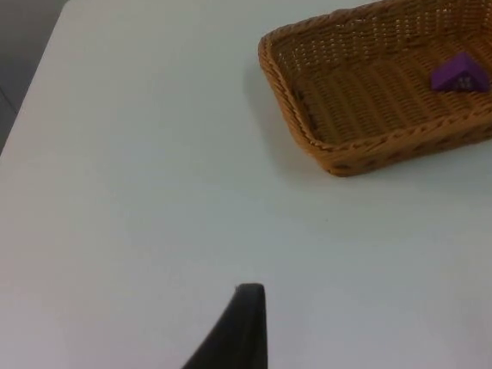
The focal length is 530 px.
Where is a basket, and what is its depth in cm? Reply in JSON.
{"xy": [297, 128], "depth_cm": 49.1}
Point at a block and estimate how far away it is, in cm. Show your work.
Position in the image: (460, 73)
Endpoints: (434, 71), (486, 73)
Size in the image = √((486 - 434)² + (73 - 71)²) = 52 px
Physical size ≈ 5.4 cm
Distance = focal length × physical size / size in the image = 530 × 5.4 / 52 = 55.0 cm
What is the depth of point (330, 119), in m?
0.570
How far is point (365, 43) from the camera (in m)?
0.611
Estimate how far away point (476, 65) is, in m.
0.565
